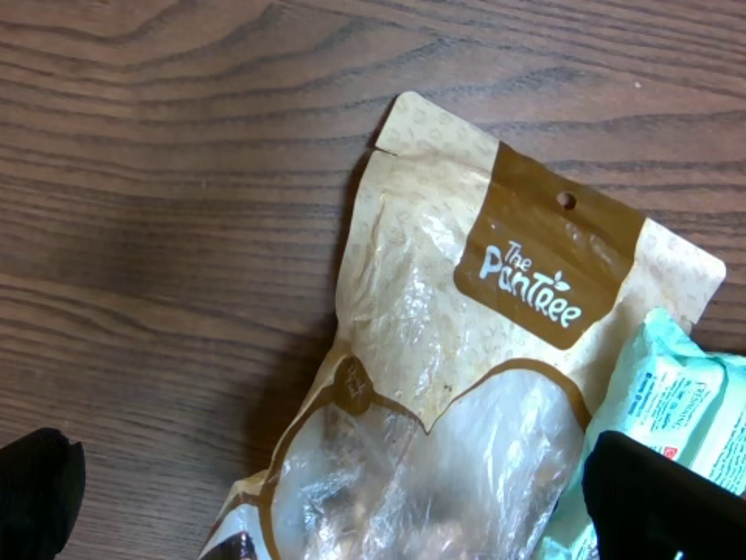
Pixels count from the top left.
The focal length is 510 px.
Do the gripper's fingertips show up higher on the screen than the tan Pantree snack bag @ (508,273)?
no
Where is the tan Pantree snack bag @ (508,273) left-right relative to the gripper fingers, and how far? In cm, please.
right: 7.0 cm
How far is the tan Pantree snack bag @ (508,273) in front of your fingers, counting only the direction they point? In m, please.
~0.094 m
